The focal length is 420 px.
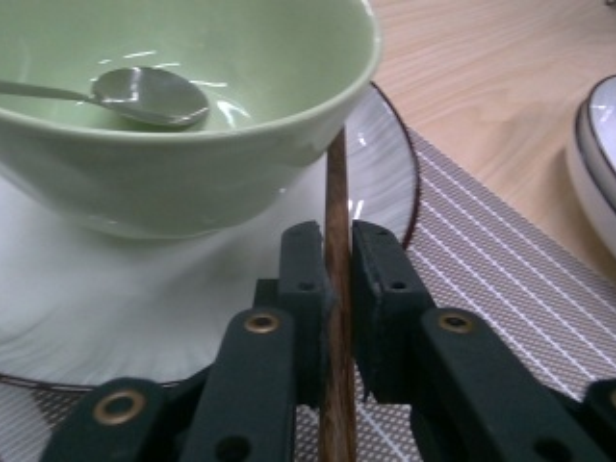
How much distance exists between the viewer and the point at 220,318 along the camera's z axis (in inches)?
5.14

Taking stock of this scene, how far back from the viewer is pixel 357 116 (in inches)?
7.12

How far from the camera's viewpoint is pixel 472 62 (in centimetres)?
28.7

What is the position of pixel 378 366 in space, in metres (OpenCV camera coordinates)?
(0.013, 0.024, 0.075)

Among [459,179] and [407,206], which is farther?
[459,179]

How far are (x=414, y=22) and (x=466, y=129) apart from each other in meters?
0.119

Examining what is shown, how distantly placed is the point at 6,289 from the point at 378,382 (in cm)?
10.9

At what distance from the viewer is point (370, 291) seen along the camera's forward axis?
0.078 meters

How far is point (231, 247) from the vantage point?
149 mm

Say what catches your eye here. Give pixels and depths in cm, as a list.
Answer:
- brown chopstick (335, 222): 9.9 cm
- metal spoon (147, 93): 15.2 cm

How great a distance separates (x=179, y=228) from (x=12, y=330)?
2.08 inches

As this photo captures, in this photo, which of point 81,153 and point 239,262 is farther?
point 239,262

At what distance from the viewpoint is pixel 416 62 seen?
27.1cm

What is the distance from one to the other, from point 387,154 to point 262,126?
89 mm

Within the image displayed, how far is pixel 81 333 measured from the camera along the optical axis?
11.6 cm

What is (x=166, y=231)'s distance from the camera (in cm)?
11.1

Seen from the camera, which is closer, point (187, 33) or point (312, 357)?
point (312, 357)

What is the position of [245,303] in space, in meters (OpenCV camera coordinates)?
(-0.020, 0.023, 0.135)
